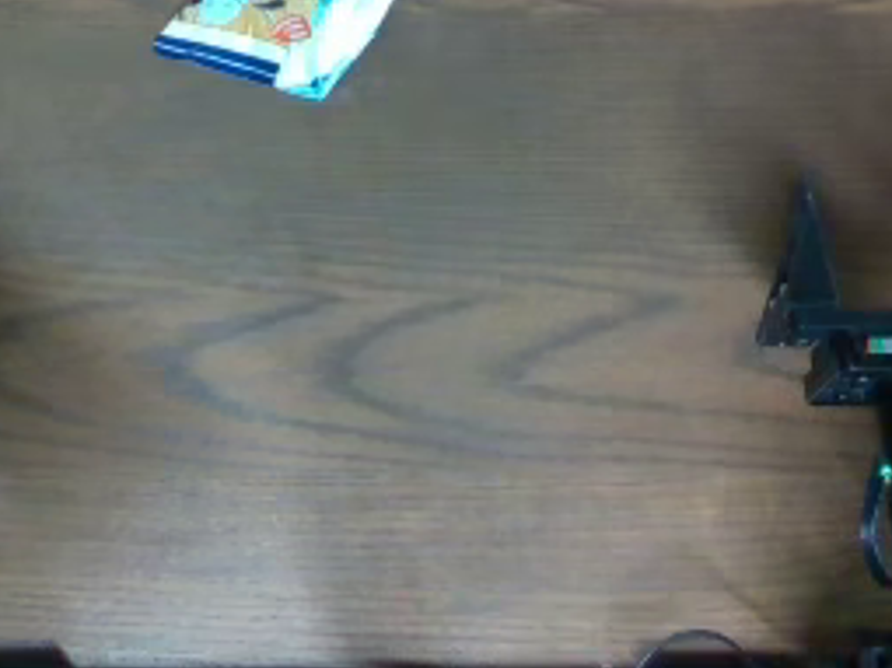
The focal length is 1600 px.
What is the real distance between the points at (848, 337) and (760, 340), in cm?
6.0
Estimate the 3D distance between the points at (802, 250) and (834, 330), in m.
0.038
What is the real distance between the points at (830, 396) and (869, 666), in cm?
11.8
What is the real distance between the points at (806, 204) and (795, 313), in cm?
6.5
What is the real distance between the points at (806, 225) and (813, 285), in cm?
3.6
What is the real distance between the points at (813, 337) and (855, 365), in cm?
3.1
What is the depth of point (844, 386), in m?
0.716
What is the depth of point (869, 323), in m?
0.697
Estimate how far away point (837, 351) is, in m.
0.699
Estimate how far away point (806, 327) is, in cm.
70.5
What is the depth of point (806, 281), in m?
0.710
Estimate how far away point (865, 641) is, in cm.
70.6
